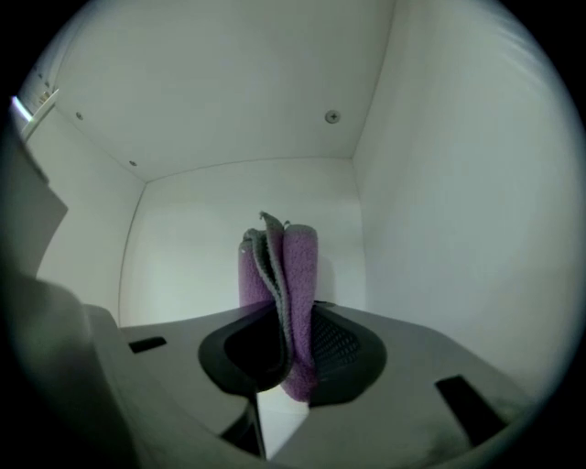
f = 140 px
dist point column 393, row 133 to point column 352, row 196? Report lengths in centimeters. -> About 8.0 centimetres.
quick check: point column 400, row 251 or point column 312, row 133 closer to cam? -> Point column 400, row 251.
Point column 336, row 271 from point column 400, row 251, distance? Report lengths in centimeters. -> About 6.3 centimetres.
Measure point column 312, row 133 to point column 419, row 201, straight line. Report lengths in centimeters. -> About 13.2 centimetres.
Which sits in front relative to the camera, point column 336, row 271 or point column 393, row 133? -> Point column 393, row 133.
